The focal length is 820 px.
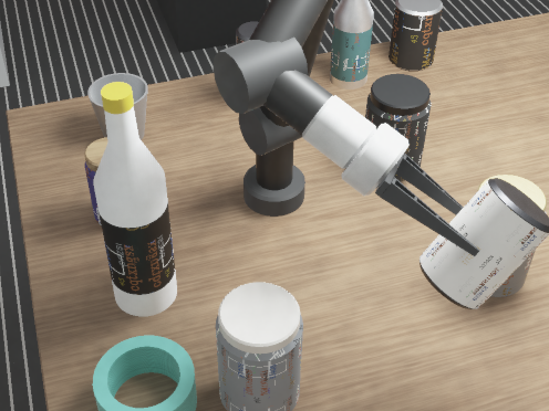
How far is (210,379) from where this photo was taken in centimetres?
90.5

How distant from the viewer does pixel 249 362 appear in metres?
0.784

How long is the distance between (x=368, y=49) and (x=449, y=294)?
1.946 ft

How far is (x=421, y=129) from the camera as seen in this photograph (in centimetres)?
108.5

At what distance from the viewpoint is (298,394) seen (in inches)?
34.36

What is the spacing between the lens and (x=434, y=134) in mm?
1221

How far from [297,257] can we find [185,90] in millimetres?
399

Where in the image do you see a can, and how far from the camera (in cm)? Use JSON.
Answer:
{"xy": [496, 240], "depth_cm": 74.2}

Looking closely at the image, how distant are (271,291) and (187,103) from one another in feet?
1.751

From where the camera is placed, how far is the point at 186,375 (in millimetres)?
852

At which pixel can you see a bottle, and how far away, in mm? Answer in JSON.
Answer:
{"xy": [351, 39], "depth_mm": 1237}

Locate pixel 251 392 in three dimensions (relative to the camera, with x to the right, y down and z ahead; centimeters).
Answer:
(-2.3, 18.7, 81.8)

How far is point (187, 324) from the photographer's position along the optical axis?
960 millimetres

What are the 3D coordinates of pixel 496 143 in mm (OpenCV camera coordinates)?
(326, -92, 1208)

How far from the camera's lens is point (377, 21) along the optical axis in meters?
2.803

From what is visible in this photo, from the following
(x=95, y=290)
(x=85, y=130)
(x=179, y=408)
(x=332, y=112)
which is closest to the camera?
(x=332, y=112)

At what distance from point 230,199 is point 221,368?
1.106 feet

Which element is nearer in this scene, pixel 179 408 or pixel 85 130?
pixel 179 408

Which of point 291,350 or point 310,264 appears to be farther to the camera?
point 310,264
